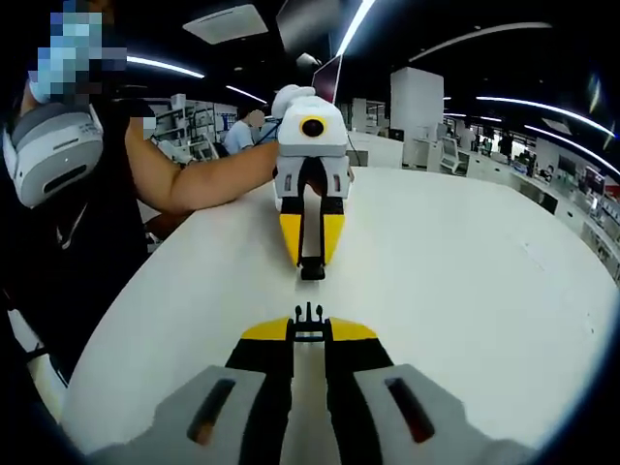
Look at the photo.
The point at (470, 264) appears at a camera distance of 8.3 inches.
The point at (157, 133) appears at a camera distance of 135.1 inches.
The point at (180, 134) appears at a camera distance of 157.1 inches.
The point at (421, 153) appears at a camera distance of 158.3 inches.
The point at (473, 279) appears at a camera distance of 7.3 inches.
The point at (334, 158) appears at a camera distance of 8.8 inches.
